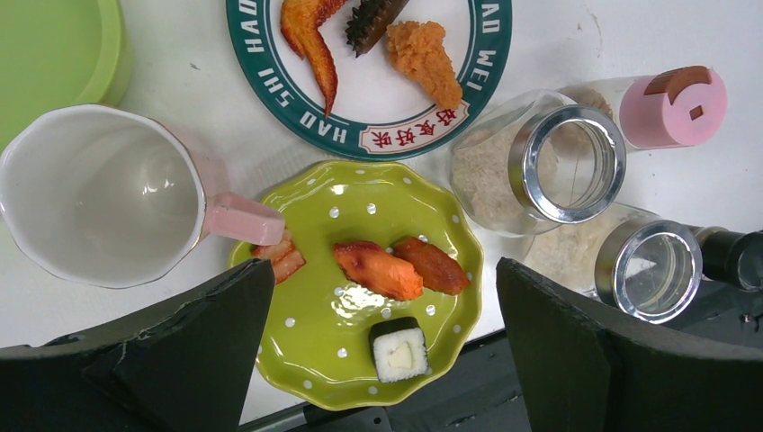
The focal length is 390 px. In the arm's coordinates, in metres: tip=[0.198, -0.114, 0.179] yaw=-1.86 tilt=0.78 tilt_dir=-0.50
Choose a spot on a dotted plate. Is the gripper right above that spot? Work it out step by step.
Dotted plate: at (351, 202)
Spot straight below the gripper: (344, 220)
Gap right in the picture ≈ 0.005 m
Gap up in the picture ≈ 0.013 m
Picture right, in the arm's axes = (cos(yaw), sin(yaw)) = (cos(-1.86), sin(-1.86)) = (-0.285, -0.958)
Picture up, in the arm's axes = (-sin(yaw), cos(yaw)) = (0.958, -0.285)
Move = gap right · picture right + gap up · picture up = 0.005 · (-0.285, -0.958) + 0.013 · (0.958, -0.285) = (0.011, -0.008) m
New position = tip + move = (0.198, -0.114) + (0.011, -0.008) = (0.209, -0.122) m
Distance to move = √(0.011² + (-0.008)²) = 0.014 m
Lined up (within 0.02 m)? 0.014 < 0.02, so yes
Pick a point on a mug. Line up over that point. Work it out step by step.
Mug: at (118, 197)
Spot straight below the gripper: (344, 220)
Gap right in the picture ≈ -0.144 m
Gap up in the picture ≈ 0.020 m
Picture right, in the arm's axes = (cos(yaw), sin(yaw)) = (cos(-1.86), sin(-1.86)) = (-0.285, -0.958)
Picture up, in the arm's axes = (-sin(yaw), cos(yaw)) = (0.958, -0.285)
Move = gap right · picture right + gap up · picture up = -0.144 · (-0.285, -0.958) + 0.020 · (0.958, -0.285) = (0.060, 0.132) m
New position = tip + move = (0.198, -0.114) + (0.060, 0.132) = (0.258, 0.018) m
Distance to move = √(0.060² + 0.132²) = 0.145 m
Lined up before the move (within 0.02 m)? 0.145 ≥ 0.02, so no
